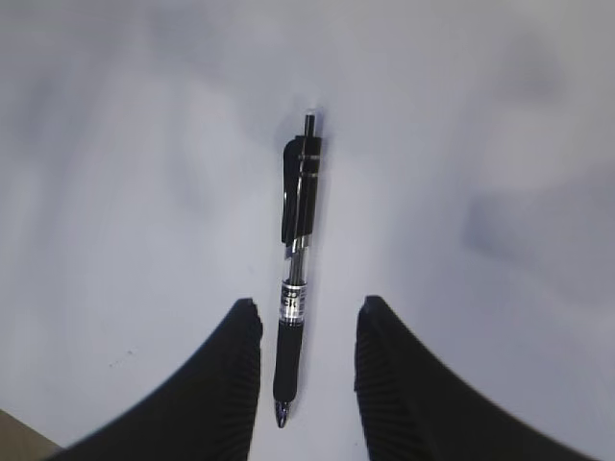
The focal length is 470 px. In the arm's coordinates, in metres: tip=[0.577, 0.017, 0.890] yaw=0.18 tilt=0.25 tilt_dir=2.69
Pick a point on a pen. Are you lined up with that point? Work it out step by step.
Pen: pixel (302, 153)
Going straight down, the gripper lands at: (343, 211)
Error right in the picture ≈ -0.018 m
Error up in the picture ≈ 0.027 m
Picture right, in the arm's axes = (cos(yaw), sin(yaw)) = (cos(0.18), sin(0.18)) = (0.984, 0.179)
Picture up, in the arm's axes = (-sin(yaw), cos(yaw)) = (-0.179, 0.984)
Move = error right × picture right + error up × picture up = -0.018 × (0.984, 0.179) + 0.027 × (-0.179, 0.984) = (-0.023, 0.023) m
Goal = tip + move = (0.577, 0.017) + (-0.023, 0.023) = (0.554, 0.040) m
Distance to move = √((-0.023)² + 0.023²) = 0.033 m
Lined up (within 0.02 m)? 0.033 ≥ 0.02, so no
